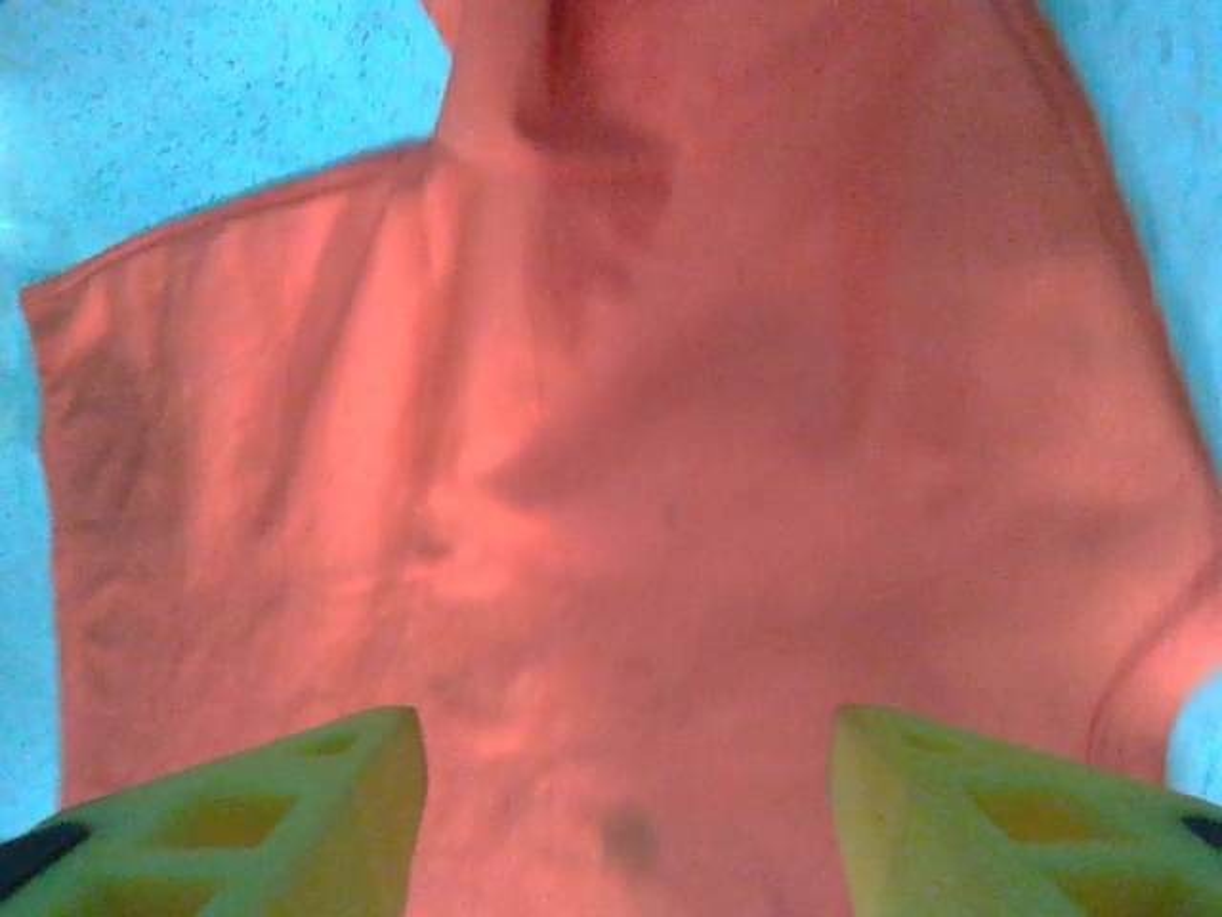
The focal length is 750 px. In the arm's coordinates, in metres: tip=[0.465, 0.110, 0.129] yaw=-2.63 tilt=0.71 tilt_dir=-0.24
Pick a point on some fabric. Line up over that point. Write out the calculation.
Fabric: pixel (697, 402)
Going straight down, the gripper lands at: (863, 602)
Gap right in the picture ≈ -0.045 m
Gap up in the picture ≈ 0.053 m
Picture right, in the arm's axes = (cos(yaw), sin(yaw)) = (cos(-2.63), sin(-2.63)) = (-0.872, -0.490)
Picture up, in the arm's axes = (-sin(yaw), cos(yaw)) = (0.490, -0.872)
Move = gap right × picture right + gap up × picture up = -0.045 × (-0.872, -0.490) + 0.053 × (0.490, -0.872) = (0.065, -0.024) m
Goal = tip + move = (0.465, 0.110) + (0.065, -0.024) = (0.530, 0.086) m
Distance to move = √(0.065² + (-0.024)²) = 0.069 m
Lined up before moving (within 0.02 m)? 0.069 ≥ 0.02, so no
